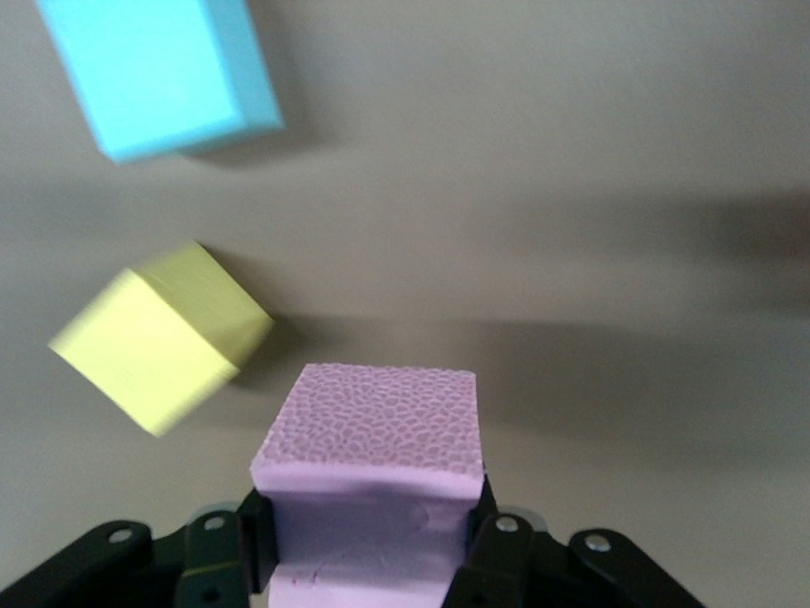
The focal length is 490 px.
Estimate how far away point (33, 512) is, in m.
0.34
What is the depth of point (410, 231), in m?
0.26
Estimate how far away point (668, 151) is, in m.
0.24
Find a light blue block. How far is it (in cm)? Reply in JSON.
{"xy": [158, 70], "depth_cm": 18.5}
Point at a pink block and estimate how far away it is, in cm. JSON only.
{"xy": [370, 487], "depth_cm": 12.5}
